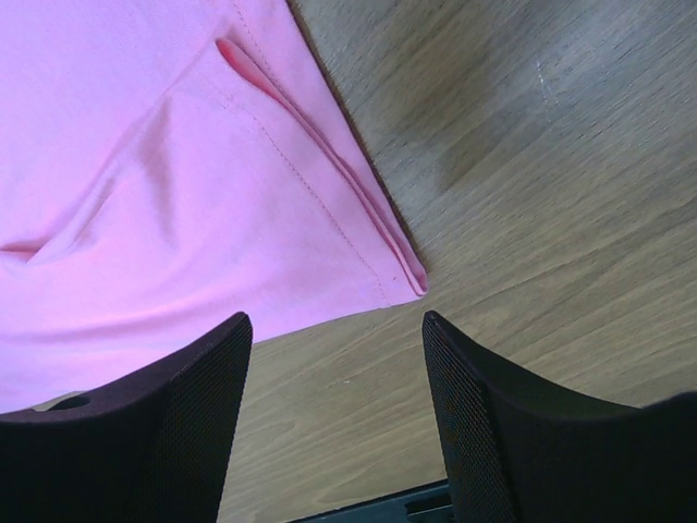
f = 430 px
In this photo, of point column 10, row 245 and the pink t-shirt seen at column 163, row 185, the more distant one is point column 10, row 245.
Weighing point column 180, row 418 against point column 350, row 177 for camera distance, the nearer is point column 180, row 418.
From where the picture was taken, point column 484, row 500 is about 8.2 centimeters away.
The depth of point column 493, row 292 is 20.5 centimeters.
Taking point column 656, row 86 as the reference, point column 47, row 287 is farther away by 12.5 centimeters.
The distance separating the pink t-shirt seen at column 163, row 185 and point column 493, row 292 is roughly 16.4 centimeters.
